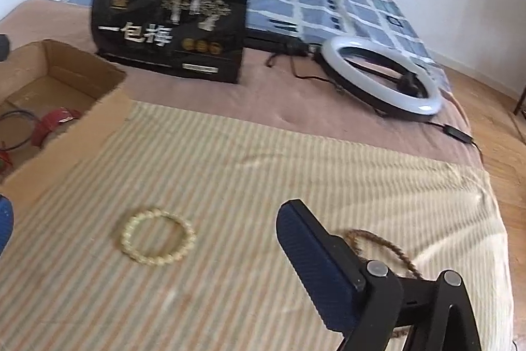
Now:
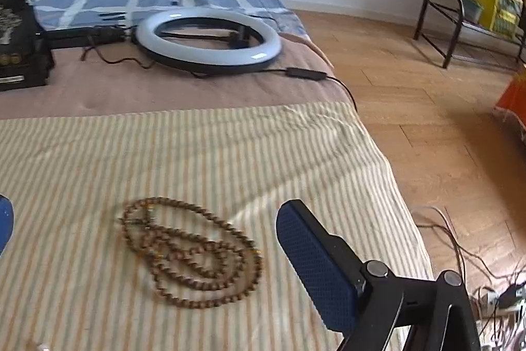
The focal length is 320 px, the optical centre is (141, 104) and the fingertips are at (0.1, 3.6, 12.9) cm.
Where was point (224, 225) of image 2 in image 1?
[410, 266]
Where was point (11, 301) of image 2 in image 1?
[220, 322]
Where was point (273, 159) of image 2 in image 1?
[440, 212]
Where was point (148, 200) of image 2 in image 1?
[355, 232]
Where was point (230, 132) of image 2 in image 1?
[411, 178]
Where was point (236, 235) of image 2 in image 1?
[417, 276]
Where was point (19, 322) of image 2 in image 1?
[227, 345]
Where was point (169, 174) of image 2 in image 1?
[370, 209]
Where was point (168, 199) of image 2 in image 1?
[371, 233]
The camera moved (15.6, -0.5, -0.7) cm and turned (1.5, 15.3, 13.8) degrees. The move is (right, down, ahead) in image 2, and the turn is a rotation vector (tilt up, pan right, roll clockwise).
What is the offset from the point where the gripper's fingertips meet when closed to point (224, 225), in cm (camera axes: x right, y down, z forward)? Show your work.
In image 1: (410, 266)
Lens distortion: too large to triangulate
Estimated depth ≈ 26.2 cm
Right of the camera ≈ 7.3 cm
Down from the camera ≈ 10.7 cm
Offset = (right, down, depth) − fingertips = (7.3, 10.7, 26.2) − (0.1, 3.6, 12.9) = (7.2, 7.1, 13.3) cm
Between the fingers? no
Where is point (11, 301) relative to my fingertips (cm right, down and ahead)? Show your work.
In image 1: (220, 322)
Lens distortion: too large to triangulate
Estimated depth ≈ 21.6 cm
Right of the camera ≈ -11.0 cm
Down from the camera ≈ 16.6 cm
Offset = (right, down, depth) − fingertips = (-11.0, 16.6, 21.6) − (0.1, 3.6, 12.9) = (-11.1, 13.0, 8.7) cm
Between the fingers? no
